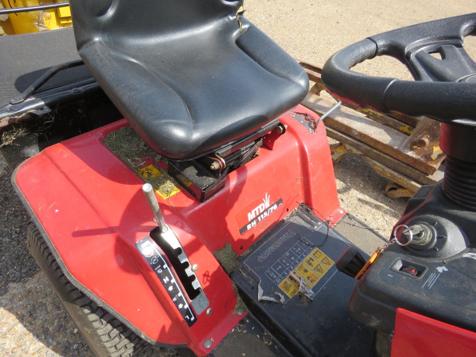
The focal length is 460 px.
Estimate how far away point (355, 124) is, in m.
1.764
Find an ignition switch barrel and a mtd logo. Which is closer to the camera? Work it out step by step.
Ignition switch barrel: pixel (417, 234), depth ≈ 83.9 cm
Mtd logo: pixel (258, 210), depth ≈ 125.6 cm
Comparison: 83.9 < 125.6
Closer: ignition switch barrel
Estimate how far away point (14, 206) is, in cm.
160.8
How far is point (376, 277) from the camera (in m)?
0.829
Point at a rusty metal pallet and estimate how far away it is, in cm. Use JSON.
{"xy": [382, 140], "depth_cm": 169.6}
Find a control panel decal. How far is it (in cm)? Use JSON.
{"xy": [166, 277], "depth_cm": 102.6}
